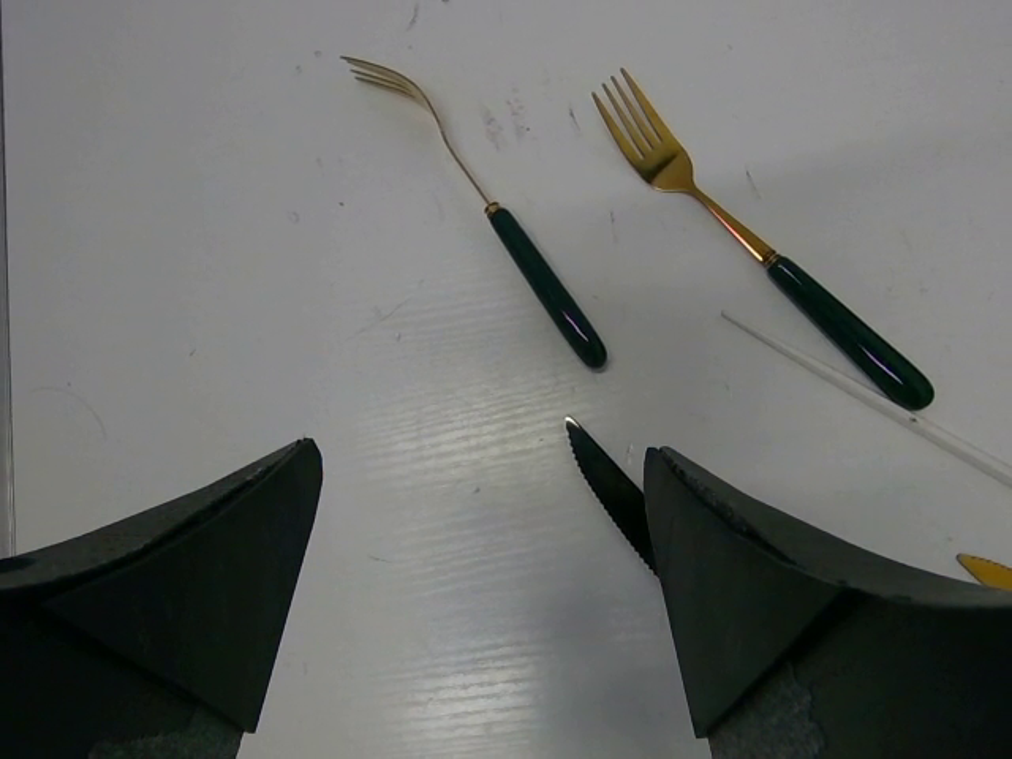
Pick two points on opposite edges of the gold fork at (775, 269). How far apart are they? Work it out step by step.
Physical span ≈ 18.8 cm
Opposite edges: (605, 95), (913, 409)
Span in pixels = √((913 − 605)² + (409 − 95)²) = 440 px
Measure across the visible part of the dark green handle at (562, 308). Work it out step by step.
Physical span ≈ 8.8 cm
Opposite edges: (490, 206), (602, 366)
Span in pixels = √((602 − 490)² + (366 − 206)²) = 195 px
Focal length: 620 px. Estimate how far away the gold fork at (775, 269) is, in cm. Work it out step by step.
Depth = focal length × physical span / span in pixels = 620 × 18.8 / 440 = 26.5 cm
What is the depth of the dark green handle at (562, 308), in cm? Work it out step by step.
Depth = focal length × physical span / span in pixels = 620 × 8.8 / 195 = 28.0 cm
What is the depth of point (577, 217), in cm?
28.3
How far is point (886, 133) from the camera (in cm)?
27.2
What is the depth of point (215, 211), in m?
0.306
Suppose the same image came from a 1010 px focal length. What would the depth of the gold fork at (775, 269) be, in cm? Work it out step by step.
Depth = focal length × physical span / span in pixels = 1010 × 18.8 / 440 = 43.2 cm
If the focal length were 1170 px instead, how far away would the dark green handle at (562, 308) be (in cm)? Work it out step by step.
Depth = focal length × physical span / span in pixels = 1170 × 8.8 / 195 = 52.8 cm
